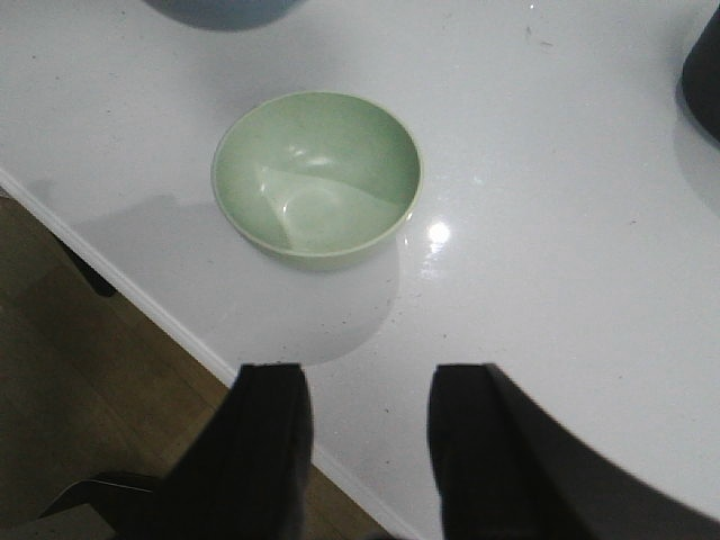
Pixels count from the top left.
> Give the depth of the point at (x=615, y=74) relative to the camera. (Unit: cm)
48.5 centimetres
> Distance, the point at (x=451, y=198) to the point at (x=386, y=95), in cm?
11.6 centimetres
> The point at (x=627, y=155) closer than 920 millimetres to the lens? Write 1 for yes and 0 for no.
1
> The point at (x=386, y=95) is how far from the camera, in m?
0.467 metres
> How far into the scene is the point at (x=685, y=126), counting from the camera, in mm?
457 millimetres
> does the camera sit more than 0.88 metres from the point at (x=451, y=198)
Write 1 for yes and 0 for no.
0
